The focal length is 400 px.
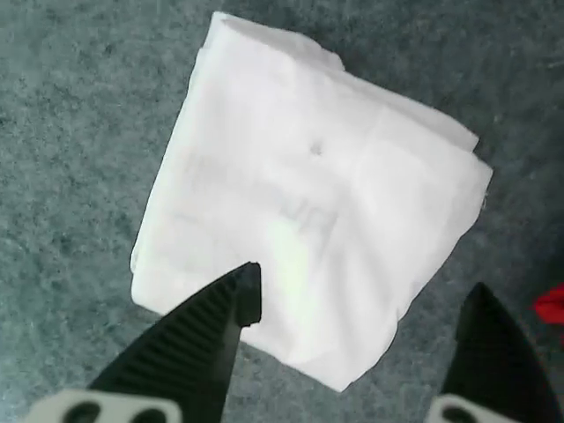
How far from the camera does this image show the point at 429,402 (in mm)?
252

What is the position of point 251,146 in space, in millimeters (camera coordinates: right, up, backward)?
(-21, 34, -207)

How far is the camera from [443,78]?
200mm

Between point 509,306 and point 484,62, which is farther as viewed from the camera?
point 509,306

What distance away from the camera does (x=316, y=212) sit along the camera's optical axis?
0.21 metres

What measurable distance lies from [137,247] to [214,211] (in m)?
0.06

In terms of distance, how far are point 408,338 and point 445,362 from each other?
0.091 feet

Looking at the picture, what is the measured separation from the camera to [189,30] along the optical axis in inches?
8.02

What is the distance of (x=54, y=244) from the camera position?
24.5 centimetres

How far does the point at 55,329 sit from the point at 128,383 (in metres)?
0.22

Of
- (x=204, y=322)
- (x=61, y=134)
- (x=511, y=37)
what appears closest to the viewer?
(x=204, y=322)

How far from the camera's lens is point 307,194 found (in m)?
0.21

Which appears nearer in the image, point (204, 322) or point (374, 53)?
point (204, 322)

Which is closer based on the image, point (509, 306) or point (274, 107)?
point (274, 107)

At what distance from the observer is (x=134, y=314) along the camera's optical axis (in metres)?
0.25

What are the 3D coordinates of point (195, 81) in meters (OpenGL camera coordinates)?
(-0.050, 0.068, -0.207)

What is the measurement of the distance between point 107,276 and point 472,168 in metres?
0.22

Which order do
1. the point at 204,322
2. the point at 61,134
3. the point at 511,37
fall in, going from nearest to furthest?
the point at 204,322 → the point at 511,37 → the point at 61,134

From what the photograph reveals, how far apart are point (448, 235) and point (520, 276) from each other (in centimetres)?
5.2

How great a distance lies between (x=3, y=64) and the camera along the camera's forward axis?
217mm

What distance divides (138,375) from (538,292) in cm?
22.3

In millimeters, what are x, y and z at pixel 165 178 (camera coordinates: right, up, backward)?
(-70, 19, -221)

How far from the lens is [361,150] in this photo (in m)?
0.20
